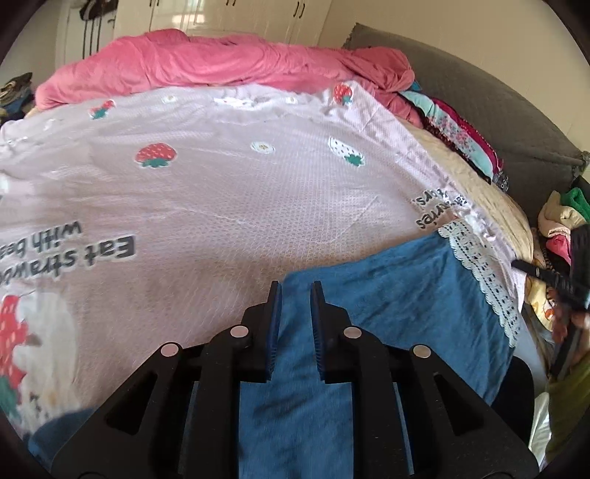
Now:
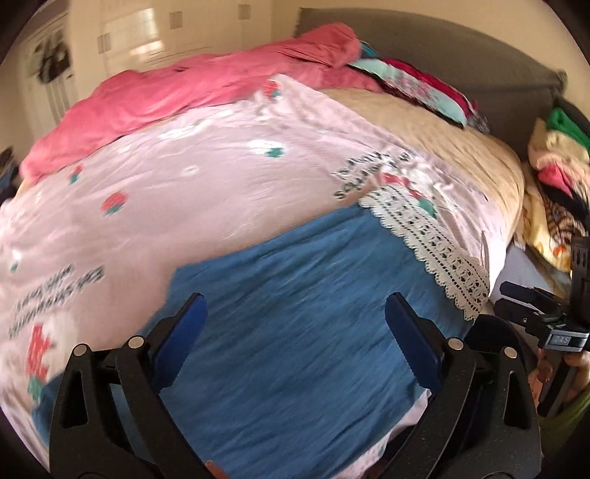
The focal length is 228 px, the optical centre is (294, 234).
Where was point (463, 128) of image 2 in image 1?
[490, 183]
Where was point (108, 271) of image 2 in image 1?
[142, 246]
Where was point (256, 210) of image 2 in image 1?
[351, 218]
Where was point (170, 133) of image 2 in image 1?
[228, 100]
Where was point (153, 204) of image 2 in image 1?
[217, 172]
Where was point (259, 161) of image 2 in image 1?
[341, 163]
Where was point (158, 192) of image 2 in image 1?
[222, 160]
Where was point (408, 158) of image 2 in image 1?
[461, 203]
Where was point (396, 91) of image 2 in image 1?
[436, 131]
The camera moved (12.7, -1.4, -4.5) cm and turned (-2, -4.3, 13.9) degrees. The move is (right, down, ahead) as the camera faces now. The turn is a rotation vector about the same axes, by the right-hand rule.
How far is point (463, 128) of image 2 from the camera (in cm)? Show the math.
Match in image 1: (490, 183)
Lens distortion: too large to triangulate
Estimated depth: about 66.7 cm
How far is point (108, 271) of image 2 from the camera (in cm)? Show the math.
Match in image 1: (142, 246)
Lens distortion: too large to triangulate
Estimated depth: about 21.4 cm
